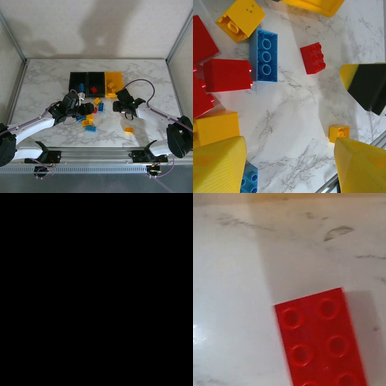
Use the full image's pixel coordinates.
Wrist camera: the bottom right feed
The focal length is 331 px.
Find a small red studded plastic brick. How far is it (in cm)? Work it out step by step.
Pixel: (321, 349)
Opposite edges: (286, 358), (356, 340)
Apparent size = √((356 - 286)² + (358 - 340)²) = 72 px
Real size ≈ 3.0 cm
Distance from the camera = focal length × real size / apparent size = 331 × 3.0 / 72 = 13.8 cm
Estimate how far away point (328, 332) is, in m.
0.140
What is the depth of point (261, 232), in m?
0.168
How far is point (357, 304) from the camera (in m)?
0.159
